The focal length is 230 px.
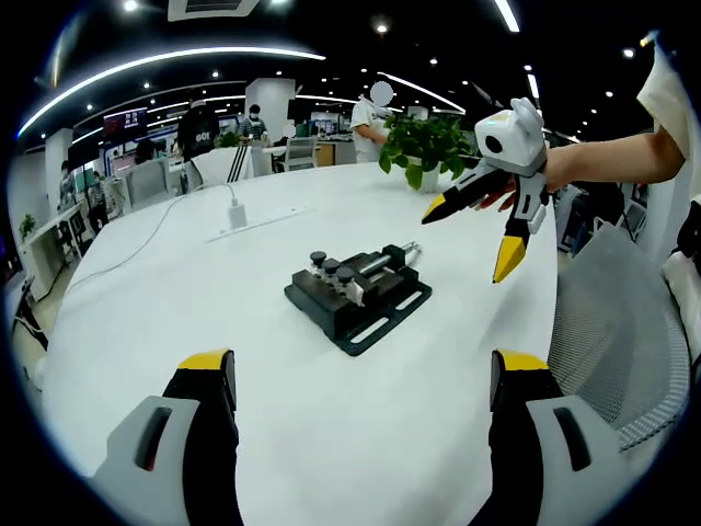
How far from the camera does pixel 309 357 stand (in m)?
0.208

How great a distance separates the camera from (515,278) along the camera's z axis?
0.339 m

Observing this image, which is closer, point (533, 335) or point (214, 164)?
point (533, 335)

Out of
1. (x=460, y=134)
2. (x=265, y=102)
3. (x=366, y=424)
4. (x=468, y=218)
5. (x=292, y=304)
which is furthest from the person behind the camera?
(x=265, y=102)

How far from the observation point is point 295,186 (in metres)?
0.820

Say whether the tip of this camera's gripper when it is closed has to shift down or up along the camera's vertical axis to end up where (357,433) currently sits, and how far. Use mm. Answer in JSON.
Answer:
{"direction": "down", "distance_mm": 81}

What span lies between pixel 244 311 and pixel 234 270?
0.106 meters

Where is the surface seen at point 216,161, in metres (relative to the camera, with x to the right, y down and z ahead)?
(-0.704, -0.462, 0.917)

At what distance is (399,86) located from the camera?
4668mm

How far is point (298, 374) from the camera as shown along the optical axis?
7.47 inches

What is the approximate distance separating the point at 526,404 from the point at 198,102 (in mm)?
2667

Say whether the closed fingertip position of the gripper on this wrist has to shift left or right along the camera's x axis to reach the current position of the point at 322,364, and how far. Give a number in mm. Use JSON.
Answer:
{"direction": "left", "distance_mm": 39}

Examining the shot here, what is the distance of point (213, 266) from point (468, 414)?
1.335 ft

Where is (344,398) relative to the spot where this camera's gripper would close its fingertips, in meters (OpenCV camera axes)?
(-0.016, 0.064, 0.056)

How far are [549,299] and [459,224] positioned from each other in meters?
0.313

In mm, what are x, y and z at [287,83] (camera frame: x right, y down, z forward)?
(-1802, -4308, 4450)

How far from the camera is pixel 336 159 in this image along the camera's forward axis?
5.476 m

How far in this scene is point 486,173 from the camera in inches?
9.55

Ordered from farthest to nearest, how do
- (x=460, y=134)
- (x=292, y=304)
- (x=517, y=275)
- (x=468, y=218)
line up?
(x=460, y=134), (x=468, y=218), (x=517, y=275), (x=292, y=304)

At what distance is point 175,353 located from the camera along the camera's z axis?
0.590ft

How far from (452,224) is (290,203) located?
44.8cm

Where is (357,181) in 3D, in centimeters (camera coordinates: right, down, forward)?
(-0.7, -30.5, 92.2)

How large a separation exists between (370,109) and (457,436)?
1920 millimetres

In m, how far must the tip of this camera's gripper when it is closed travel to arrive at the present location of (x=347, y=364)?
0.101

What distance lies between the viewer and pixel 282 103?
15.325 ft

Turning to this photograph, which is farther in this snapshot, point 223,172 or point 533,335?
point 223,172
